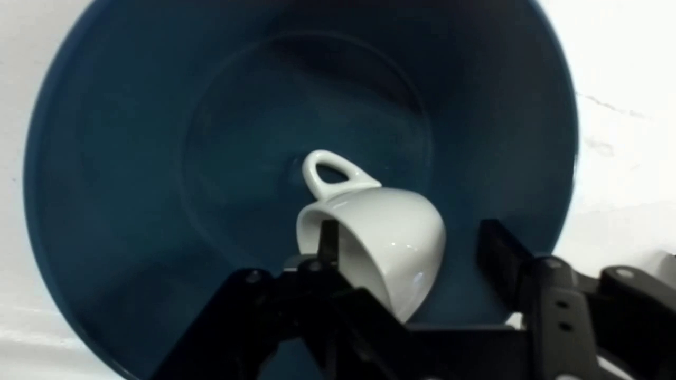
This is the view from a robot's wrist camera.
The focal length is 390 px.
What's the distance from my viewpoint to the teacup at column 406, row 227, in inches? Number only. 6.1
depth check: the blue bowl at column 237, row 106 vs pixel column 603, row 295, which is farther blue bowl at column 237, row 106
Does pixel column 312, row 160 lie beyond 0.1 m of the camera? Yes
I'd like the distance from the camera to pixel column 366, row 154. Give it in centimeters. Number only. 18.7
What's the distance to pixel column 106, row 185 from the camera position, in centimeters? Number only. 12.4
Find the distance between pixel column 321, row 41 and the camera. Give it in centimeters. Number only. 15.9
